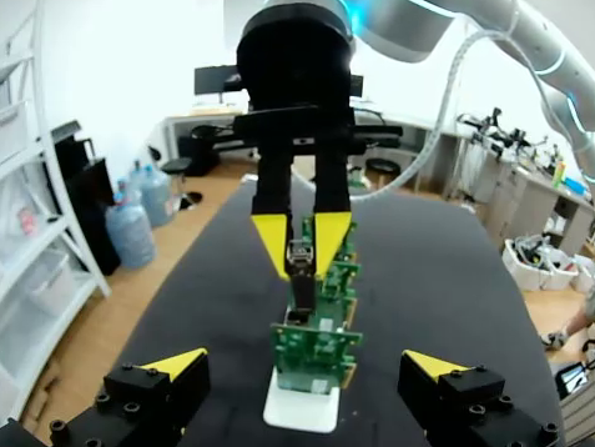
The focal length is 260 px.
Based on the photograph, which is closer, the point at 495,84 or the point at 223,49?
the point at 495,84

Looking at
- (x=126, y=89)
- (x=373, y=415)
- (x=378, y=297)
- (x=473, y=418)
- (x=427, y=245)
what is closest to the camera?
(x=473, y=418)

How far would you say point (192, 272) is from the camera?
0.430m

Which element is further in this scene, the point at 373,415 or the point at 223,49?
the point at 223,49

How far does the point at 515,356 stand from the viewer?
0.271 metres

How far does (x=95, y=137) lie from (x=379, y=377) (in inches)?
84.91

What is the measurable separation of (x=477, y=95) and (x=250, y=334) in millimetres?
3133

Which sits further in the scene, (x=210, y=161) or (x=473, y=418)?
(x=210, y=161)

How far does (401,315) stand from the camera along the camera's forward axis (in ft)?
1.187

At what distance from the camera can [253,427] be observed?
8.69 inches

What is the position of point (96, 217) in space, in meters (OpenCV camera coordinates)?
(-1.240, -0.080, 1.291)

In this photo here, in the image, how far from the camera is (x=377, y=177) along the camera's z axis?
2449 mm

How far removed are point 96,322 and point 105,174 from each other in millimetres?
892

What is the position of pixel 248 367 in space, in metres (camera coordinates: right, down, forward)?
(-0.062, 0.176, 0.287)

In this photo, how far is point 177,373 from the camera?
0.074m

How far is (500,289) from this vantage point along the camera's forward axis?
0.403 meters

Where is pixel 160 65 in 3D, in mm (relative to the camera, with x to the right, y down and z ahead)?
(-1328, -1596, 1997)

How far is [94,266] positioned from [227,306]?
4.329ft

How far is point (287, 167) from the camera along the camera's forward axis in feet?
0.610

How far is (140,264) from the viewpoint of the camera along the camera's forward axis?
1495mm

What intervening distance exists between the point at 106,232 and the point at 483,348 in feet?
6.091

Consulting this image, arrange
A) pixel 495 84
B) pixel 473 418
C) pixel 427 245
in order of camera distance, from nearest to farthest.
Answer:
pixel 473 418
pixel 427 245
pixel 495 84

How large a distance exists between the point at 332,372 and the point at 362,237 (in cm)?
36.2
